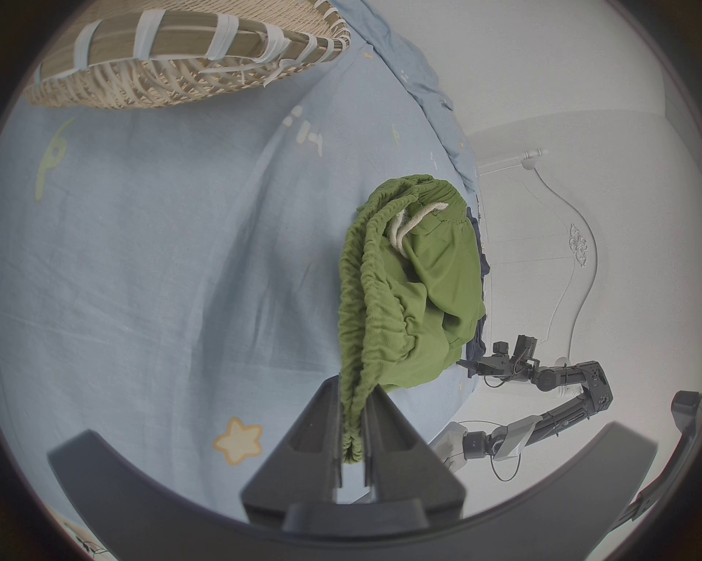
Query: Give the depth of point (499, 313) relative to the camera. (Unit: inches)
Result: About 32 in.
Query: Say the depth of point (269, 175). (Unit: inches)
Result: About 5 in.
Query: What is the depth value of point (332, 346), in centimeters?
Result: About 16 cm.
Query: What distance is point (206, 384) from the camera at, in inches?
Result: About 3 in.
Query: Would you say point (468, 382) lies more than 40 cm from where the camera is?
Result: Yes.
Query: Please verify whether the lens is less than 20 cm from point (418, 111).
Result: No.
